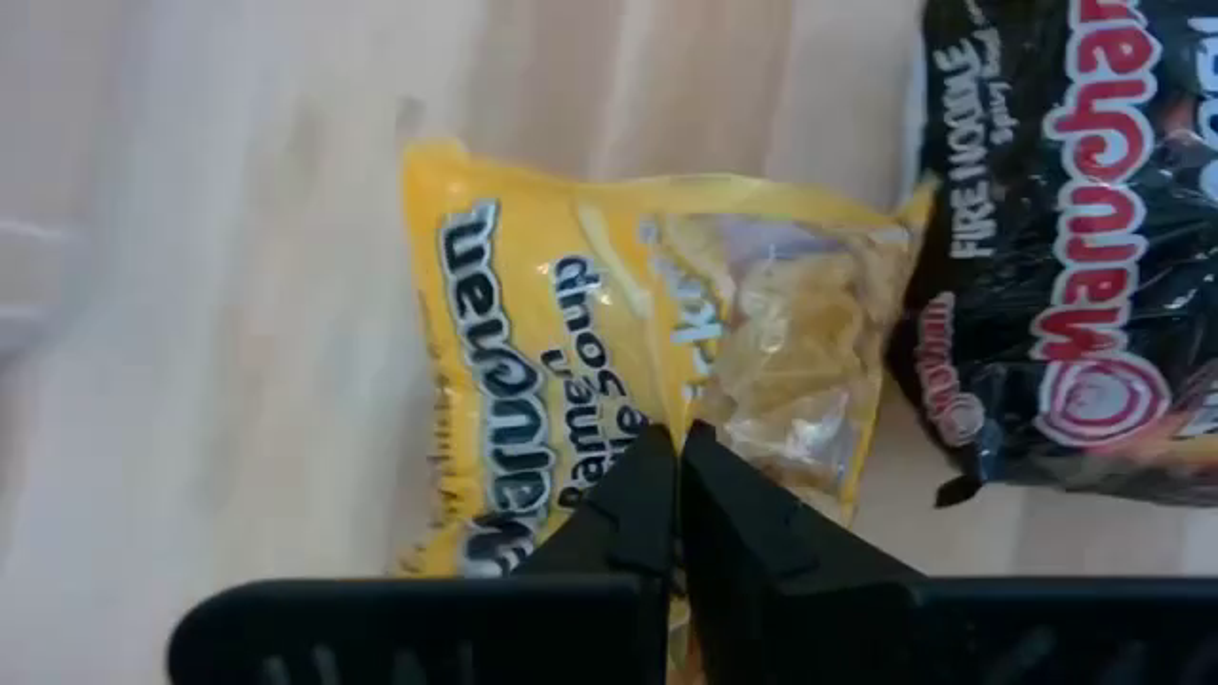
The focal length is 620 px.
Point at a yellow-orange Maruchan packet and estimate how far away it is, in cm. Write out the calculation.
Pixel: (619, 295)
Endpoints: (434, 359), (878, 359)
Span in the image = 878 - 434 = 444 px
Real span: about 8.5 cm
Depth = focal length * real span / span in the image = 620 * 8.5 / 444 = 11.9 cm
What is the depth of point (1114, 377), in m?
0.117
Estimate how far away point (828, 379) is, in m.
0.114
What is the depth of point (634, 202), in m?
0.119
